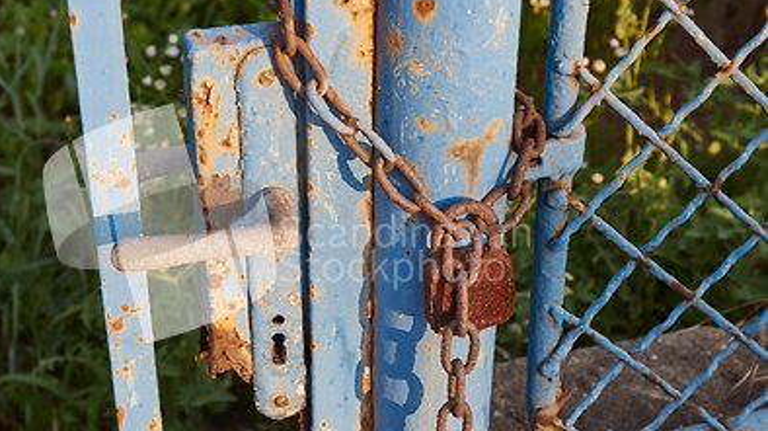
How wide do my fingers need to spread to hold the rusty padlock? Roughly is fine.
approx. 5 cm
i need the depth for the rusty padlock
Roughly is fine.
approx. 87 cm
